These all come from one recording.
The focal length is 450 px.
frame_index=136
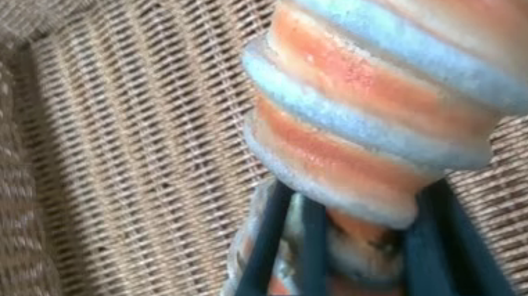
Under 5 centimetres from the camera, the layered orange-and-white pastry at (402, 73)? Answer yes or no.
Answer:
no
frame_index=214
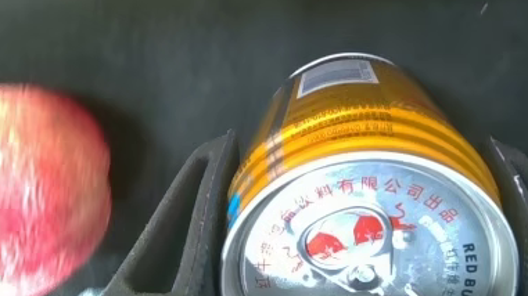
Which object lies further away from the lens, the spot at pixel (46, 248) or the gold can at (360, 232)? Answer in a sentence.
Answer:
That would be the spot at pixel (46, 248).
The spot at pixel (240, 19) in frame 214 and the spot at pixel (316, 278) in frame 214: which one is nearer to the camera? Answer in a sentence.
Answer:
The spot at pixel (316, 278) in frame 214 is in front.
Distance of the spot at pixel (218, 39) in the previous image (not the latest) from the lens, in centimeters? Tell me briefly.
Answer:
Estimated at 26.7 centimetres.
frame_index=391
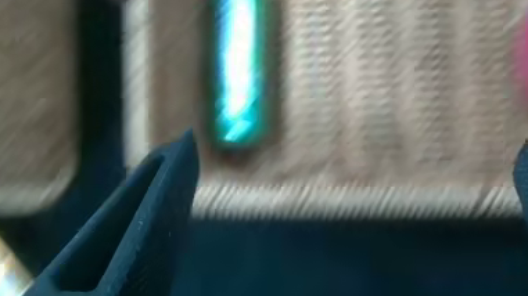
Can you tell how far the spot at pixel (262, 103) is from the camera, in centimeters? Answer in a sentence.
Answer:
It's roughly 22.7 centimetres from the lens.
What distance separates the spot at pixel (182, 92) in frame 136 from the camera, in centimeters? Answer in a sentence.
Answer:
It's roughly 27.3 centimetres from the lens.
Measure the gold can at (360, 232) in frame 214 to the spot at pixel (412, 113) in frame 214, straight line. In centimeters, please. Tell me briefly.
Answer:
approx 3.0 centimetres
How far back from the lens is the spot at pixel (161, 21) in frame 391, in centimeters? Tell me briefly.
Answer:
19.5 centimetres or so.
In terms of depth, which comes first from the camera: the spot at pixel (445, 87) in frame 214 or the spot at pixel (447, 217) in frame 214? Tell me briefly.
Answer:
The spot at pixel (447, 217) in frame 214, I think.
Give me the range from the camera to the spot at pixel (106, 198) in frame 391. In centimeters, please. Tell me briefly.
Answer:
26.3 centimetres, roughly.
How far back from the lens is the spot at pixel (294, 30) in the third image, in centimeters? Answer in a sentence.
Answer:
It's roughly 23.8 centimetres from the lens.
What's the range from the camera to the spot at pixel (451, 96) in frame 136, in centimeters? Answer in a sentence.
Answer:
It's 7.5 centimetres away.
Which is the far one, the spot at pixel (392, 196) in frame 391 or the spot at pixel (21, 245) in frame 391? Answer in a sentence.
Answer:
The spot at pixel (21, 245) in frame 391 is farther.
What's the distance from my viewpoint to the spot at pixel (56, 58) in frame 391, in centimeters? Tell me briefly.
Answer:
Around 25.4 centimetres.
